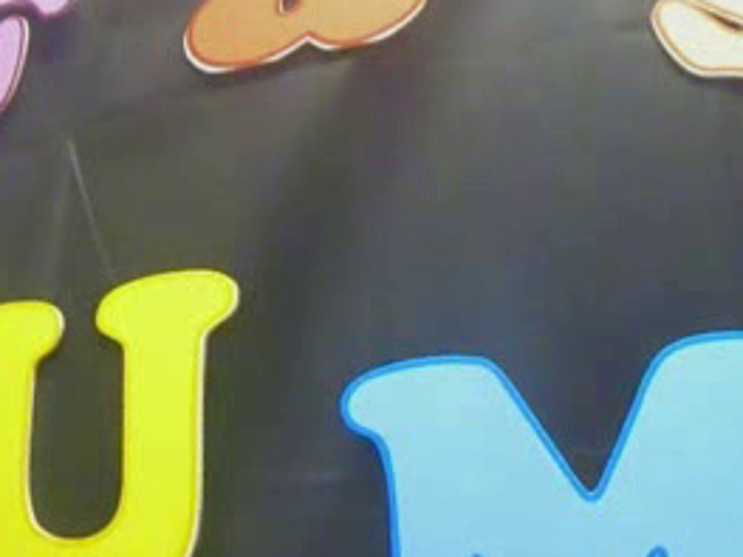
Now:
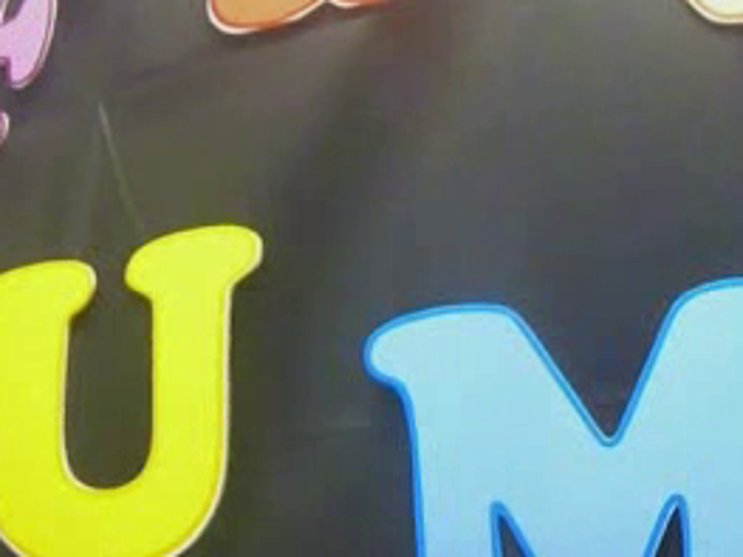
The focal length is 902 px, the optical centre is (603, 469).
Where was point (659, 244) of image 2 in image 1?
[638, 296]
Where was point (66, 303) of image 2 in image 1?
[32, 346]
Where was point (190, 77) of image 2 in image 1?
[163, 116]
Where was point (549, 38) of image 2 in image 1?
[530, 85]
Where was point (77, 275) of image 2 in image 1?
[45, 317]
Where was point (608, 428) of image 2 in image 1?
[589, 482]
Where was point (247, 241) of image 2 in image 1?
[222, 287]
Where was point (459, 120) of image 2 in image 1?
[438, 168]
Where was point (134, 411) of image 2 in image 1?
[103, 458]
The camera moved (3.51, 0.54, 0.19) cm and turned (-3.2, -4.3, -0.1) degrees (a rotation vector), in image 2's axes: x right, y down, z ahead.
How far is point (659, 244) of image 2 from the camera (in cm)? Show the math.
Match in image 1: (638, 296)
Lens distortion: too large to triangulate
Depth ≈ 64.0 cm
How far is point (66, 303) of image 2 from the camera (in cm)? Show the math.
Match in image 1: (32, 346)
Lens distortion: too large to triangulate
Depth ≈ 66.8 cm
